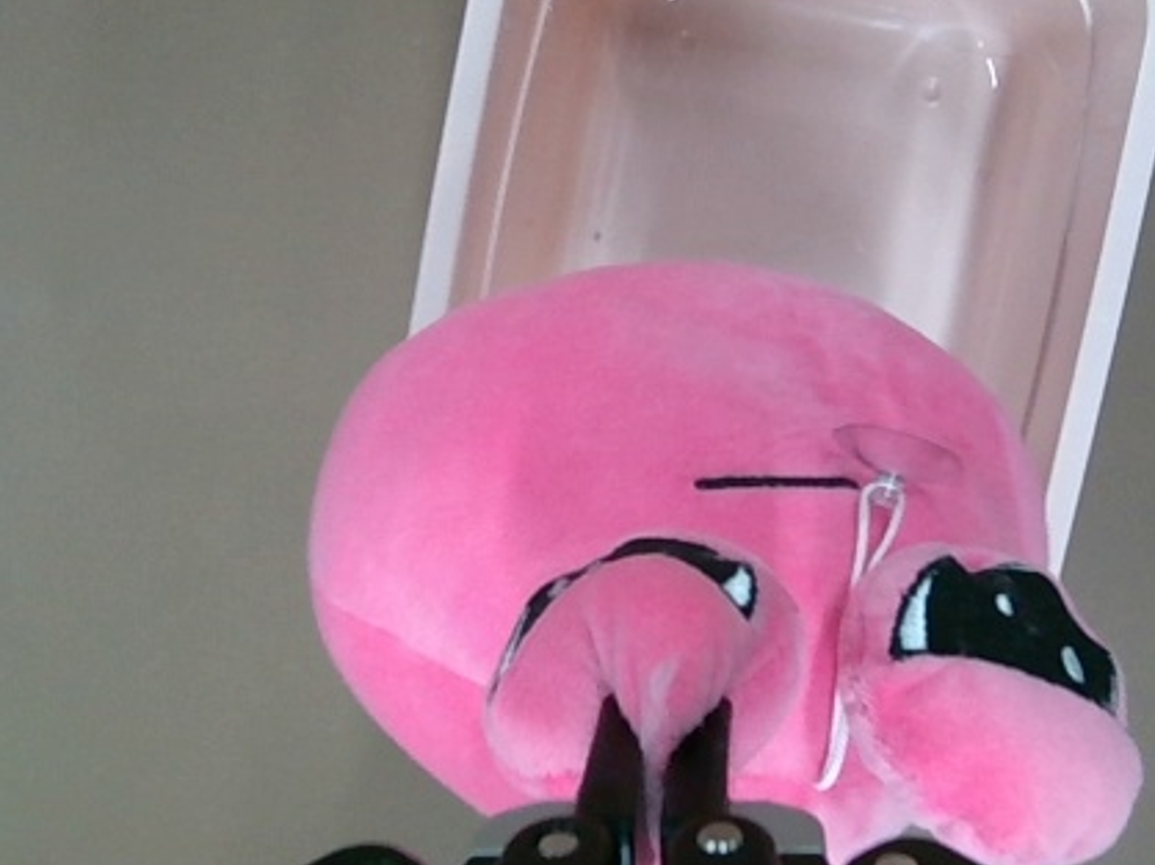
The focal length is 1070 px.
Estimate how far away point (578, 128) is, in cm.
48.6
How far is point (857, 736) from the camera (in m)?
0.170
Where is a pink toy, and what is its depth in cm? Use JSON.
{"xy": [670, 487], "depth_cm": 20.6}
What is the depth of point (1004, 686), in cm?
17.0
